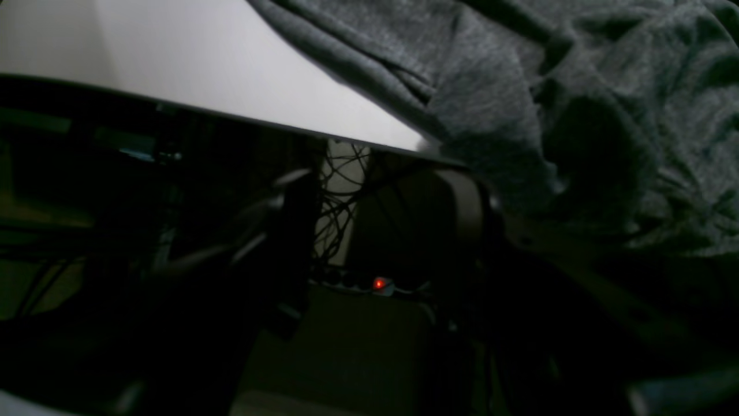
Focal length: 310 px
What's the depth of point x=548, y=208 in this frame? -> 7.1 inches
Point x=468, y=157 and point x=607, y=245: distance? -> 3.8 inches
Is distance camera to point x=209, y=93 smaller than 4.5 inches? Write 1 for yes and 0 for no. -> 0
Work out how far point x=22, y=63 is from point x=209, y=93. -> 5.5 inches
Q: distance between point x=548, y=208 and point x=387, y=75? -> 4.8 inches
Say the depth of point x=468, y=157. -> 7.1 inches
